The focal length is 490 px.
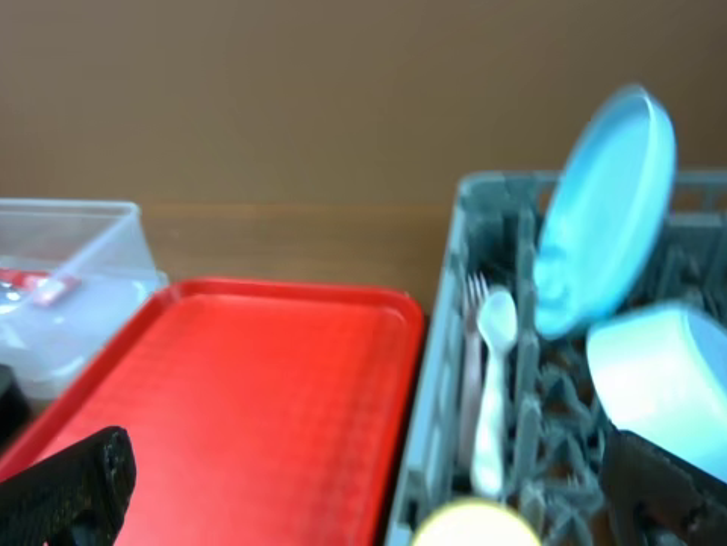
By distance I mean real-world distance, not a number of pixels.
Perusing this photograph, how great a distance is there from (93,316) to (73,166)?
0.41 metres

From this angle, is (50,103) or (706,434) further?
(50,103)

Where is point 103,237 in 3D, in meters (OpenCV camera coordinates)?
(-0.250, -0.034, 0.472)

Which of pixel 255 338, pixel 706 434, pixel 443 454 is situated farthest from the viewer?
pixel 255 338

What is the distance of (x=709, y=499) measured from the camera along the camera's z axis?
0.218 ft

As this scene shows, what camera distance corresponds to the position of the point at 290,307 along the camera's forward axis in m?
0.51

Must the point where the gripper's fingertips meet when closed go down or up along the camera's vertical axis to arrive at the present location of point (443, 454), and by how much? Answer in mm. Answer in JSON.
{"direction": "down", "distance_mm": 71}

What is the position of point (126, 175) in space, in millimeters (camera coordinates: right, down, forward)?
(-364, -150, 754)

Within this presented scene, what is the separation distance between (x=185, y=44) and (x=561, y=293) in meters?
0.53

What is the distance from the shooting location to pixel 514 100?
21.76 inches

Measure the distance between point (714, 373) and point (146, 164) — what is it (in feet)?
2.40

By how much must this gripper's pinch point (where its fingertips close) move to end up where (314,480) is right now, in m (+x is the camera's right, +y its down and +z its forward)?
(-0.035, 0.111, 0.252)

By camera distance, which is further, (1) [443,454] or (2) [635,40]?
(2) [635,40]

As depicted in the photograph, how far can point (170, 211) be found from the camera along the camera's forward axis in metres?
0.74

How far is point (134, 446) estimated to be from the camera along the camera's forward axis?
390 millimetres

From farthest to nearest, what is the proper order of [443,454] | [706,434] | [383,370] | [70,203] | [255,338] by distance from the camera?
[70,203], [255,338], [383,370], [443,454], [706,434]

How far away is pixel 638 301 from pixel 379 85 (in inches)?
14.39

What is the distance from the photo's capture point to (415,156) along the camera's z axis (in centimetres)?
62.2

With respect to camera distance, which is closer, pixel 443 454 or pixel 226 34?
pixel 443 454

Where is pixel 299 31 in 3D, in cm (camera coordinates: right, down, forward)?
(-7.4, -27.9, 56.5)

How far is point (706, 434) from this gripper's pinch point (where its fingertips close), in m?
0.21

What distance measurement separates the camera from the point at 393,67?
0.56 metres

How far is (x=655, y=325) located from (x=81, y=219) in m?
0.57

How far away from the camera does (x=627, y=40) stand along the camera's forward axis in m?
0.49

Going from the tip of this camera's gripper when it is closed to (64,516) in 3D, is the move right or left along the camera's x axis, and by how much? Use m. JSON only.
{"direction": "left", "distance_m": 0.046}

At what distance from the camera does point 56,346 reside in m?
0.44

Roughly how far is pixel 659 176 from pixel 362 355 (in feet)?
0.87
